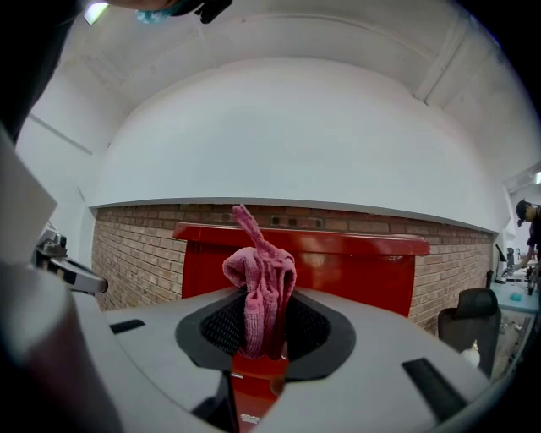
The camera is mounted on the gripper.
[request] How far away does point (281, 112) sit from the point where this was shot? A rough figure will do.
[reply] 53 cm.
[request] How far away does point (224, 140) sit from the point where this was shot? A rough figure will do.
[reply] 53 cm.
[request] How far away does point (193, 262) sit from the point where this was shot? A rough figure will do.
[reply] 16 cm.
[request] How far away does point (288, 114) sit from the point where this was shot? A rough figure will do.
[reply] 53 cm.
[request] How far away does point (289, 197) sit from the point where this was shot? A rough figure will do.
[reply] 45 cm.
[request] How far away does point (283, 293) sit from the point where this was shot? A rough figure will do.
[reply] 9 cm.
